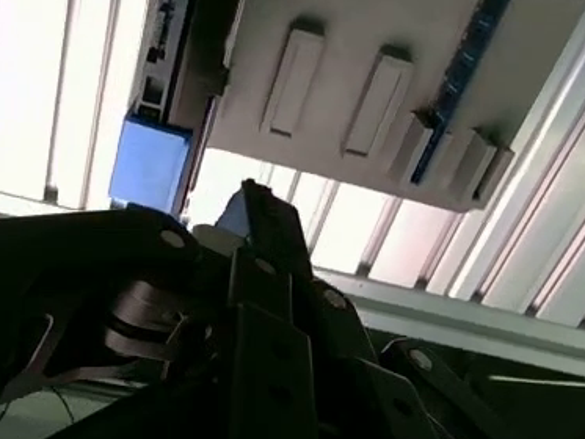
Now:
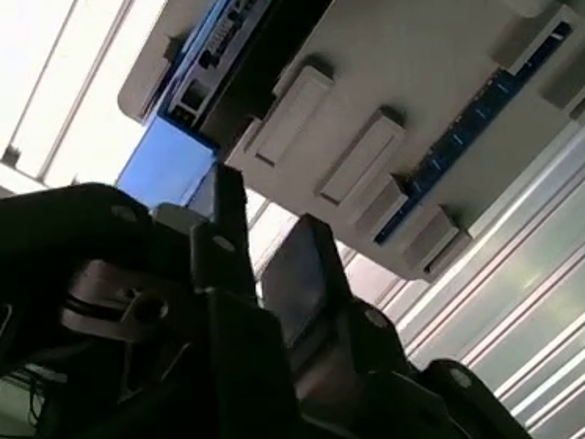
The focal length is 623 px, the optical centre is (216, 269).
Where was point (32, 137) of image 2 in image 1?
[64, 172]
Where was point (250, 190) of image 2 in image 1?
[274, 169]
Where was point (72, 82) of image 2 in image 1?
[84, 111]
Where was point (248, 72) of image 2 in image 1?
[195, 55]
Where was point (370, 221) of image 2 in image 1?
[403, 164]
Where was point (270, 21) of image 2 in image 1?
[199, 0]
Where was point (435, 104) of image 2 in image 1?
[436, 28]
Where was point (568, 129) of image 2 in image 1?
out of view
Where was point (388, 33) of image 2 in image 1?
out of view
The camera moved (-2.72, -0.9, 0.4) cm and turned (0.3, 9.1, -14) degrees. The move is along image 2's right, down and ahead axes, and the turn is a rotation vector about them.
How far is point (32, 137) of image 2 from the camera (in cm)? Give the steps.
Same point in image 1: (64, 172)
Lens distortion: small
With the camera's turn undone = (64, 172) rotated by (-0.3, -9.1, 14) degrees = (-15, 123)
Shift in x = -15 - 32 = -47 px
Pixels from centre = -15 - 216 = -231 px
Depth = (focal length * move right - pixels from centre * move ahead) / shift = (623 * (-2.72) - (-231) * 0.4) / (-47) = (-1694.56 - (-92.4)) / (-47) = -1602.16 / (-47) = 34.1 cm
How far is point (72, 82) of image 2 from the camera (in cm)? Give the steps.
Same point in image 1: (84, 111)
Lens distortion: small
With the camera's turn undone = (84, 111) rotated by (-0.3, -9.1, 14) degrees = (22, 67)
Shift in x = 22 - 72 = -50 px
Pixels from centre = 22 - 216 = -194 px
Depth = (focal length * move right - pixels from centre * move ahead) / shift = (623 * (-2.72) - (-194) * 0.4) / (-50) = (-1694.56 - (-77.6)) / (-50) = -1616.96 / (-50) = 32.3 cm
